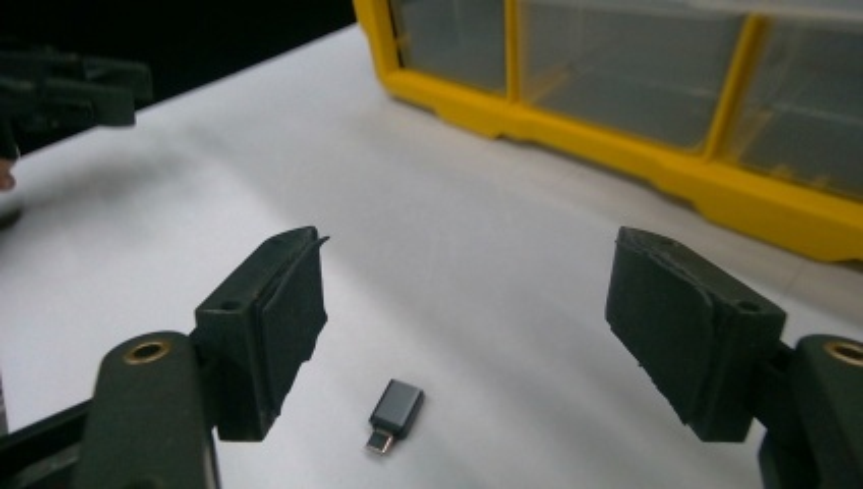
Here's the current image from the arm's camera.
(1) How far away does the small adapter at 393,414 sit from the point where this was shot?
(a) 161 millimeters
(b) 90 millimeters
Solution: a
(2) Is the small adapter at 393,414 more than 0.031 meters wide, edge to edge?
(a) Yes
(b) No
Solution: b
